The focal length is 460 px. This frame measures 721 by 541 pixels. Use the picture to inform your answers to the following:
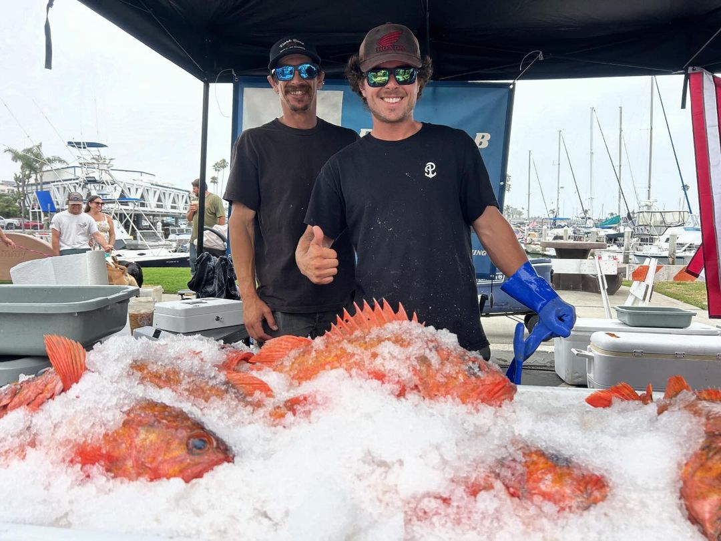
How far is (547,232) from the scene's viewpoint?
144 feet

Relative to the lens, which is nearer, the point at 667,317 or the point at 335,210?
the point at 335,210

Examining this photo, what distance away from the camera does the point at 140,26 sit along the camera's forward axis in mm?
3029

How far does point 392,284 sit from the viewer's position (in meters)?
1.96

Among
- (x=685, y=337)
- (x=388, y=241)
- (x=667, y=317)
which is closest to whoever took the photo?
(x=388, y=241)

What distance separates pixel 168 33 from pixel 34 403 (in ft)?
9.56

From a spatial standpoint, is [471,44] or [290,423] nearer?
[290,423]

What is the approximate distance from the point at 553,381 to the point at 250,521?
4595 mm

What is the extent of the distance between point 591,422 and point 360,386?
1.86 feet

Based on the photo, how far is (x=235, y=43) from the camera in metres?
3.71

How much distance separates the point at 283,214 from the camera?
246 cm

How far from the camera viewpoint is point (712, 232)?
3.13 meters

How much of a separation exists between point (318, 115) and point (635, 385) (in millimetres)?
3259

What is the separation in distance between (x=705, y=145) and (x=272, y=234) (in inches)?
117

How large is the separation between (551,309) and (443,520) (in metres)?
0.93

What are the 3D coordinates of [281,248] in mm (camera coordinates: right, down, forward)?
(-426, -120, 2482)

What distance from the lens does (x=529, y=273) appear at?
5.36 feet

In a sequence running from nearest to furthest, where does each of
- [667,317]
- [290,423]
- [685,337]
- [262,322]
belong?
[290,423] < [262,322] < [685,337] < [667,317]

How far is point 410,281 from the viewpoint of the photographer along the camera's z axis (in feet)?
6.40

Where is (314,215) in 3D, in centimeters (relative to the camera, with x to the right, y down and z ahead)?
(-21, -25, 211)

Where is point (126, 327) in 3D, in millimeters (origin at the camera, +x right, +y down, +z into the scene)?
(-1194, 291, 2354)

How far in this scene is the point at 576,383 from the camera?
4.29m
